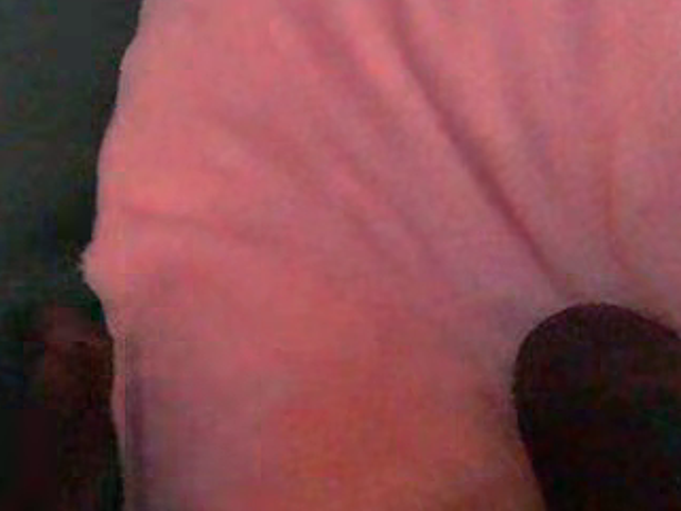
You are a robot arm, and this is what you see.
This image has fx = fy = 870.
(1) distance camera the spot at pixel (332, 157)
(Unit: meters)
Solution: 0.109 m from the camera.
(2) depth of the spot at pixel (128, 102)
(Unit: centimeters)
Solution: Roughly 12.7 cm from the viewpoint.
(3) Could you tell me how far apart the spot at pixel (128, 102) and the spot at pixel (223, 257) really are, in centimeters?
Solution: Approximately 3.9 cm.
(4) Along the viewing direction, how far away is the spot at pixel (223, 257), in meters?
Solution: Looks like 0.100 m.
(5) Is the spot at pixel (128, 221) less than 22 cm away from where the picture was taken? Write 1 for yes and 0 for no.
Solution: 1
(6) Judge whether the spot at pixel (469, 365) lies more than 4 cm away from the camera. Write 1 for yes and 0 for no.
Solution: 1
